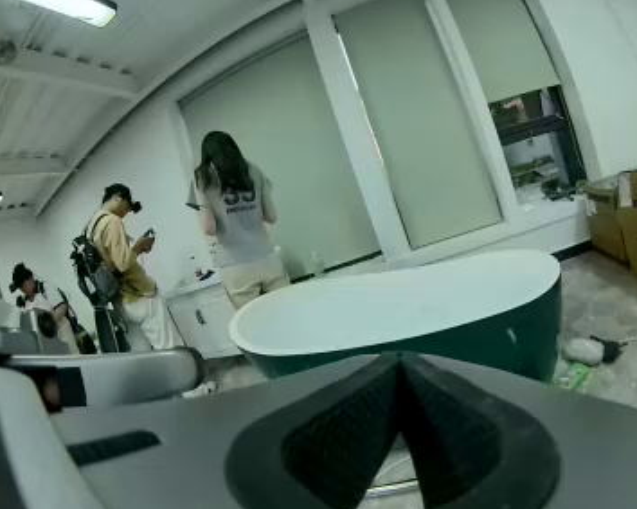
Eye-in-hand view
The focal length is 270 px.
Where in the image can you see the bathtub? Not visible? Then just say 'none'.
<414, 304>
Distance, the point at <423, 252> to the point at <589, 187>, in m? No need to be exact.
1.4
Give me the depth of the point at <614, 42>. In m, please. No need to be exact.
0.9
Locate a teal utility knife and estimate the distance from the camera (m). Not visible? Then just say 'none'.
none
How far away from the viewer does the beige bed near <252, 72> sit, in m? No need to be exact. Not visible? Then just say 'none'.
none
